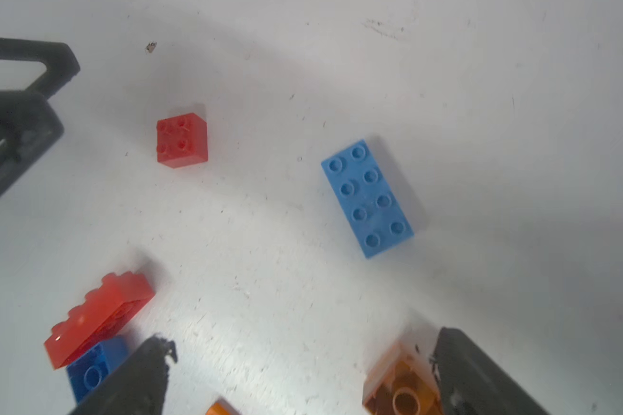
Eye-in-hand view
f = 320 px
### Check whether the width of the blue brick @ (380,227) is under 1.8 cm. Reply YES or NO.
NO.

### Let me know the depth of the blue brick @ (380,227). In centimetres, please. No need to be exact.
19 cm from the camera.

